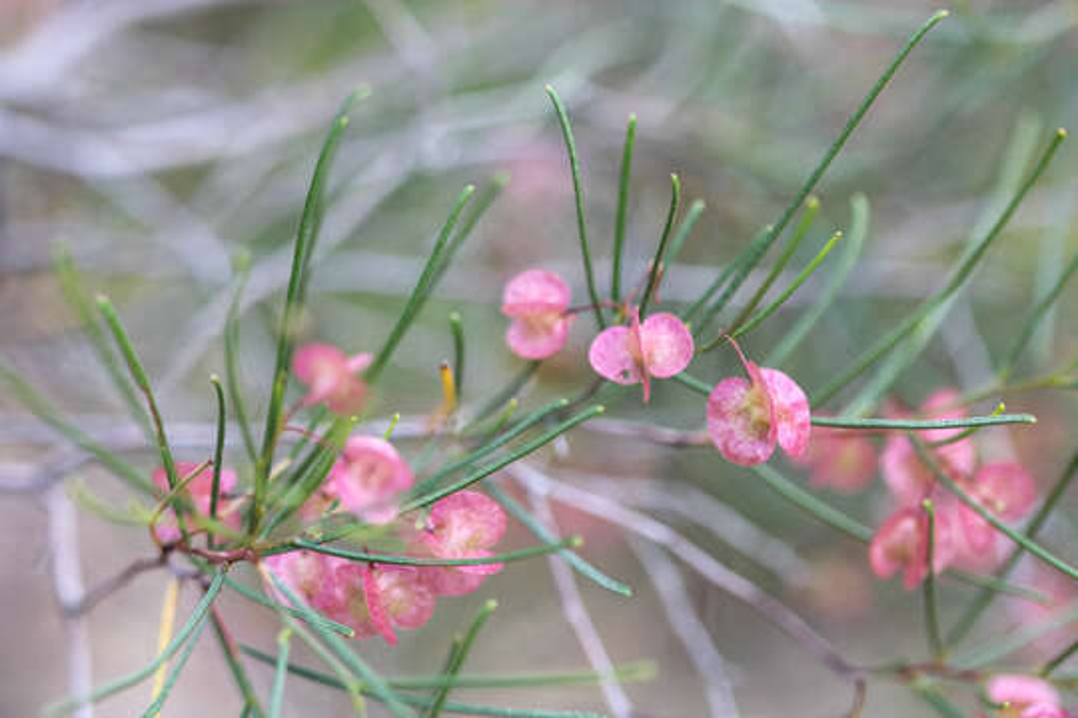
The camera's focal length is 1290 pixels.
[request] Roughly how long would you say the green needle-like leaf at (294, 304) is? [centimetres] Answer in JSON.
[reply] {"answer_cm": 5.7}
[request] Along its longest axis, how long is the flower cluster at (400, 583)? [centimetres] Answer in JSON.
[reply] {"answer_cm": 3.1}
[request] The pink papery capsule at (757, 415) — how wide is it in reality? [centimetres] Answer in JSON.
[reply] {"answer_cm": 1.4}
